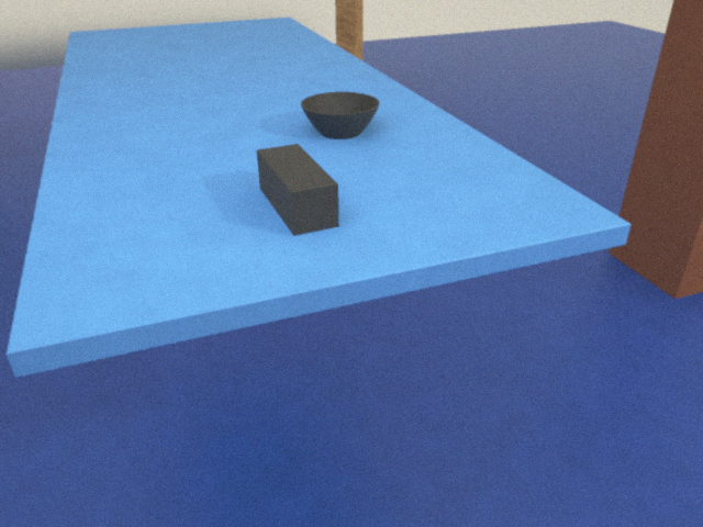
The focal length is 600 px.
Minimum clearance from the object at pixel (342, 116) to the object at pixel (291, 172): 6 in
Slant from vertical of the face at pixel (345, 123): 29°
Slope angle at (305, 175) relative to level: 0°
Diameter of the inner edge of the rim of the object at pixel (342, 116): 5 in
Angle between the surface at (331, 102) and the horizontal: 62°
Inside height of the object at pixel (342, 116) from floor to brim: 2 in
